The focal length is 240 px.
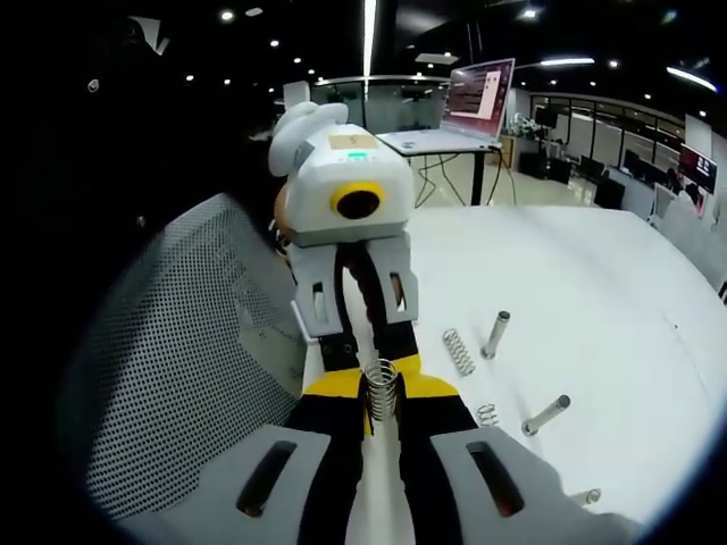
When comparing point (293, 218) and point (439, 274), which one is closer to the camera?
point (293, 218)

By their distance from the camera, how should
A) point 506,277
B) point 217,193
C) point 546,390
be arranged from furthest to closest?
1. point 506,277
2. point 217,193
3. point 546,390

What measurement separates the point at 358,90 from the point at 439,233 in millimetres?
5183

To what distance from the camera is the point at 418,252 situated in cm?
38.4

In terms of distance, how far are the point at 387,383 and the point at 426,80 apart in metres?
5.597

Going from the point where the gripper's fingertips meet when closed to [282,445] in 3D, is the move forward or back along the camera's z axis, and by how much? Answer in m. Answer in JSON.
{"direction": "back", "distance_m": 0.075}

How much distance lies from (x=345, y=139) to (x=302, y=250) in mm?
73

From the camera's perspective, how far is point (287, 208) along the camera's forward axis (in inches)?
4.77

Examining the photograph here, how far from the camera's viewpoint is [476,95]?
0.510m

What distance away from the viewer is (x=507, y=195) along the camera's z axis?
2.740 metres

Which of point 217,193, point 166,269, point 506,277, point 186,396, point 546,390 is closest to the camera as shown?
point 186,396

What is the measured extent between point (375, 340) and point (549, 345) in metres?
0.209

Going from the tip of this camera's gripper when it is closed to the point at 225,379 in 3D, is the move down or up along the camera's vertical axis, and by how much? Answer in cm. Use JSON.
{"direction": "down", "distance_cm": 3.2}

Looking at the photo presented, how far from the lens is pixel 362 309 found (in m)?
0.289

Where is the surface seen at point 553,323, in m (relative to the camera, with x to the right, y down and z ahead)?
(0.224, 0.067, 0.230)

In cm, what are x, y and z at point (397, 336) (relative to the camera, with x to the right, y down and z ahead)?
(1.5, 4.1, 14.3)

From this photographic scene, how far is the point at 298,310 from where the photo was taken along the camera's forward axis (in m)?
0.139

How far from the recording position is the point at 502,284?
0.988 ft

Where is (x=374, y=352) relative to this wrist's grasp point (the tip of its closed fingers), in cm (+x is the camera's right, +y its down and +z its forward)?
(-0.2, 2.3, 11.0)

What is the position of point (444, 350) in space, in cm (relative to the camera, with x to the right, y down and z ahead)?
(7.4, 8.3, 22.8)

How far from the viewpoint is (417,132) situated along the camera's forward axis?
2.303 ft

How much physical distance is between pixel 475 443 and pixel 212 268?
0.751 ft

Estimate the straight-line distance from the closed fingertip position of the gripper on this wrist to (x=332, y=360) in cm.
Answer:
2.9

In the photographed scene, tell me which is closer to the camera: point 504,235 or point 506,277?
point 506,277

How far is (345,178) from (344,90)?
5479mm

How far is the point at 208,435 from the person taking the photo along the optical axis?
0.115 metres

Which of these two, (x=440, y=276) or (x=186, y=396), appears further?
(x=440, y=276)
